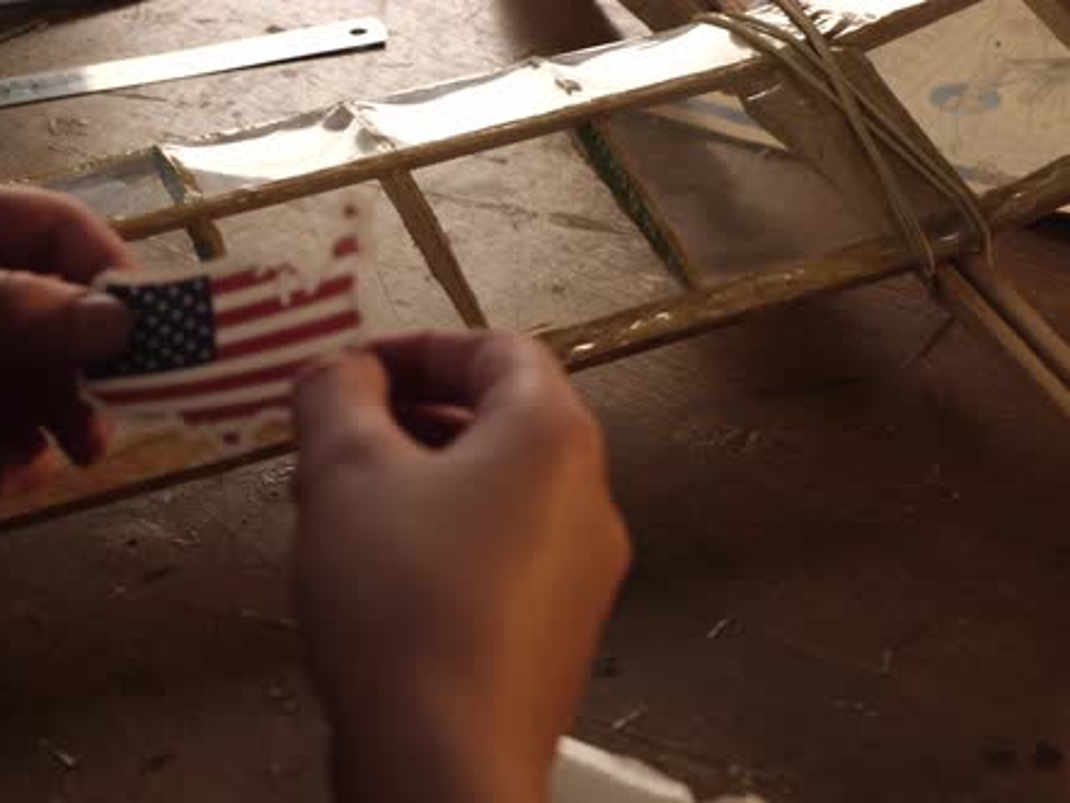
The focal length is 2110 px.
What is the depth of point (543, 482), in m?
0.379
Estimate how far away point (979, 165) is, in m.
0.611
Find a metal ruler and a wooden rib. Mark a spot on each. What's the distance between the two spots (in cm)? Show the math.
Metal ruler: at (141, 71), depth ≈ 78.4 cm
Wooden rib: at (434, 245), depth ≈ 57.9 cm
Offset across the image ≈ 12.9 cm
Depth offset = 78.4 - 57.9 = 20.5 cm
Straight-line distance = √(offset across the image² + depth offset²) = √(12.9² + 20.5²) = 24.2 cm
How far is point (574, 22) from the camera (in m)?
0.808
